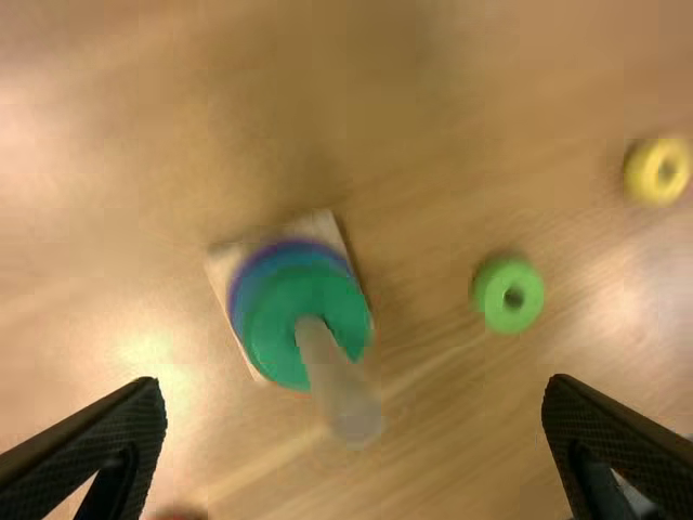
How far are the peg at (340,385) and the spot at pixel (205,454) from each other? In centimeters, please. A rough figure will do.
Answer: around 21 centimeters
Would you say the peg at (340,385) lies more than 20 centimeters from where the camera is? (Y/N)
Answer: N
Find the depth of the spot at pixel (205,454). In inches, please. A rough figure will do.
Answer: around 11 inches
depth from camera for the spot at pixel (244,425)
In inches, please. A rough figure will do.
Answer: around 11 inches
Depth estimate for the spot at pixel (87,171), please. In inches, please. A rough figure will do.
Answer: around 10 inches
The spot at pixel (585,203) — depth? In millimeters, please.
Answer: around 332 millimeters
